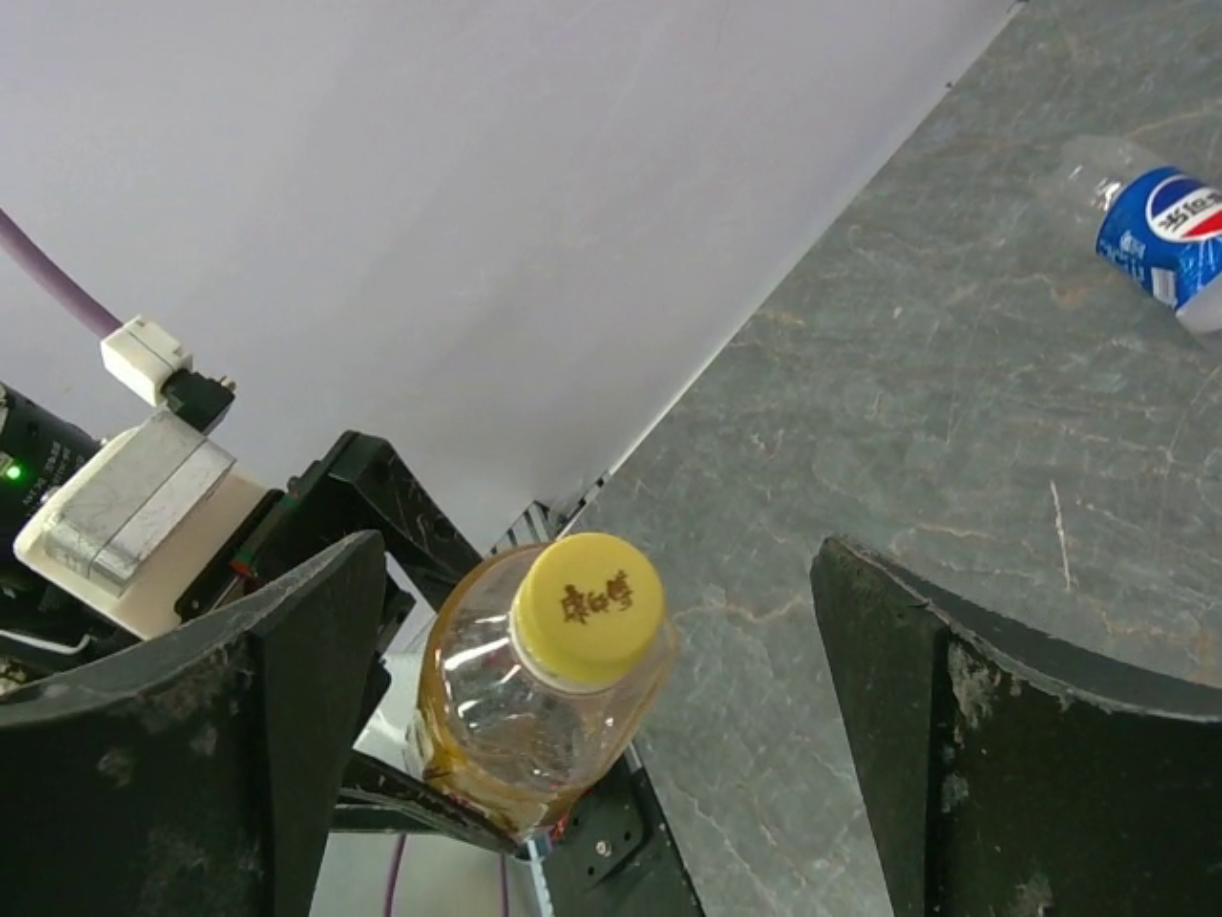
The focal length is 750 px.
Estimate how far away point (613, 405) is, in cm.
81.3
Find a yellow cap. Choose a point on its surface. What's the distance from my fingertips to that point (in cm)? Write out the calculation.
Where the fingertips would meet: pixel (597, 549), depth ~ 14.9 cm
Yellow cap: pixel (592, 600), depth ~ 15.3 cm
Ahead = object depth - fingertip depth = 15.3 - 14.9 = 0.4 cm
Right of the fingertips ~ -0.1 cm
Down from the fingertips ~ 1.1 cm
Distance = sqrt(ahead**2 + right**2 + down**2) = sqrt(0.4**2 + (-0.1)**2 + 1.1**2) = 1.2 cm
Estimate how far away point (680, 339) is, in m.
0.796
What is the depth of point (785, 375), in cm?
64.2
